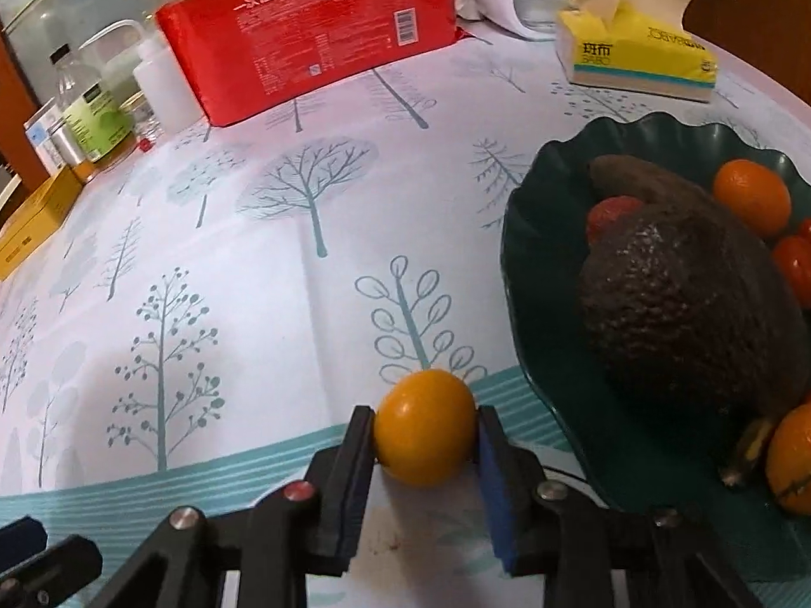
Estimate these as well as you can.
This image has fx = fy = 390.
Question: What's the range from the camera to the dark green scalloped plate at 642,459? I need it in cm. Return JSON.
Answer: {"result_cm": 9.7}

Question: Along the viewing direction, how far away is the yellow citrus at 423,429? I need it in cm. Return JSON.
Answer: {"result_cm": 10.2}

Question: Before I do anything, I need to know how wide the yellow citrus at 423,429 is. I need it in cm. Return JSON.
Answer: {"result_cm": 2.9}

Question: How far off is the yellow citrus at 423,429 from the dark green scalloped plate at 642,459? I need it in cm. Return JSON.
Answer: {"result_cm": 6.7}

